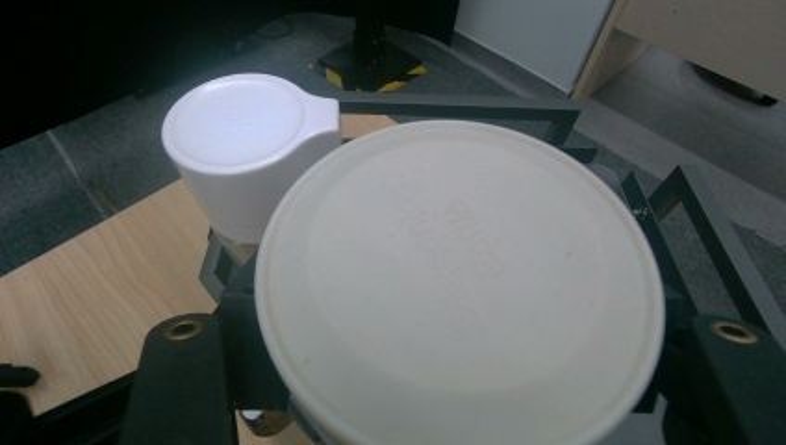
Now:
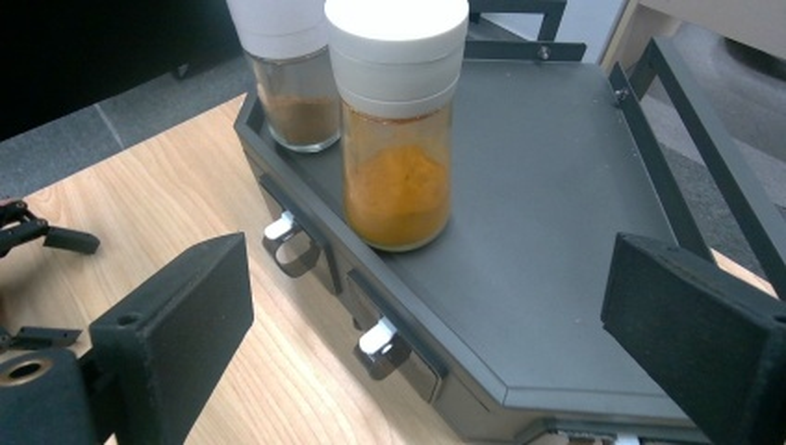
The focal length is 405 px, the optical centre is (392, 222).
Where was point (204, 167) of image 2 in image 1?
[166, 261]
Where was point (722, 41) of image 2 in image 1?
[688, 62]
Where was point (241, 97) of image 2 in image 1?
hidden
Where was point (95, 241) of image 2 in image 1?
[34, 376]
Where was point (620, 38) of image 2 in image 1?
[594, 58]
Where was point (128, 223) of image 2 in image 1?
[76, 340]
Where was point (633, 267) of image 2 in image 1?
on the gripper
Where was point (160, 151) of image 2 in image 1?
[113, 240]
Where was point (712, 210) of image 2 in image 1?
[686, 234]
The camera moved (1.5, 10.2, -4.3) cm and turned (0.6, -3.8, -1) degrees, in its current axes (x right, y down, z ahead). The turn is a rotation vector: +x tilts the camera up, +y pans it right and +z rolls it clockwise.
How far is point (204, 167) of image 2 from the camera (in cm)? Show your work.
Match in image 1: (166, 261)
Lens distortion: small
With the camera's turn undone = (166, 261) rotated by (-0.6, 3.8, 1) degrees = (199, 260)
Shift in y = 260 - 167 = 93 px
Pixels from centre = 260 - 222 = 38 px
Depth = (focal length · move down - pixels from centre · move ahead) / shift = (405 · 10.2 - 38 · (-4.3)) / 93 = (4131 - (-163.4)) / 93 = 4294.4 / 93 = 46.2 cm
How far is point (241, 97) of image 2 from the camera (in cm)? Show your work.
Match in image 1: hidden, so can't triangulate
Depth ≈ 53.3 cm
